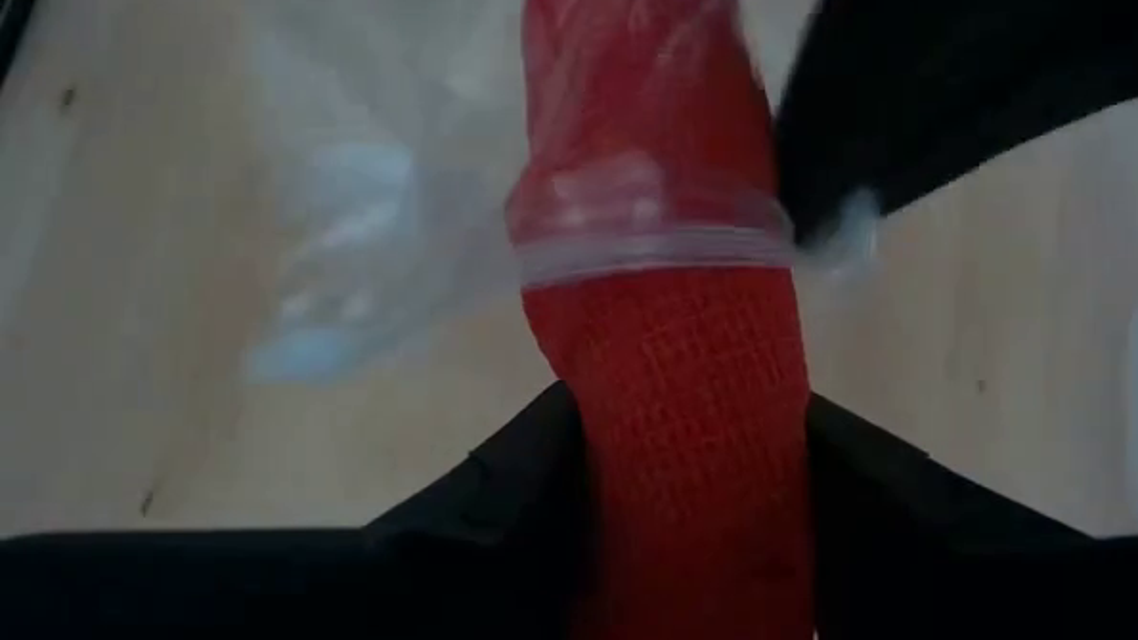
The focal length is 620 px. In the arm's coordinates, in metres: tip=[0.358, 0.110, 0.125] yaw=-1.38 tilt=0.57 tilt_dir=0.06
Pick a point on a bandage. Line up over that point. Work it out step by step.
Bandage: at (658, 373)
Spot straight below the gripper: (677, 403)
Offset right in the picture ≈ -0.006 m
Offset up in the picture ≈ 0.003 m
Picture right, in the arm's axes = (cos(yaw), sin(yaw)) = (cos(-1.38), sin(-1.38)) = (0.190, -0.982)
Picture up, in the arm's axes = (-sin(yaw), cos(yaw)) = (0.982, 0.190)
Move = offset right * picture right + offset up * picture up = -0.006 * (0.190, -0.982) + 0.003 * (0.982, 0.190) = (0.002, 0.006) m
New position = tip + move = (0.358, 0.110) + (0.002, 0.006) = (0.360, 0.116) m
Distance to move = sqrt(0.002^2 + 0.006^2) = 0.006 m
Lined up before the move (within 0.02 m)? 0.006 < 0.02, so yes
